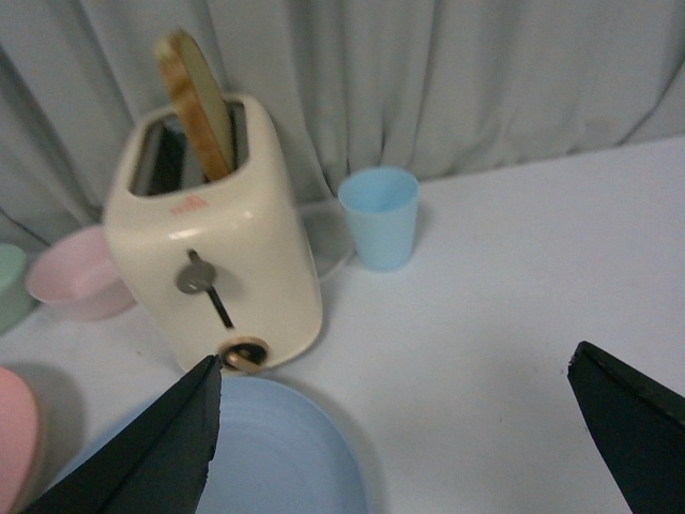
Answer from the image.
Q1. What depth would a depth sensor at the camera report for the light blue plate seen at (258,451)? In mm, please.
A1. 316 millimetres.

Q2. Calculate the gripper-frame translation, excluding approach, that aligns the gripper with the light blue plate seen at (258,451). In mm, please.
A2. 71 millimetres to the left / 211 millimetres down.

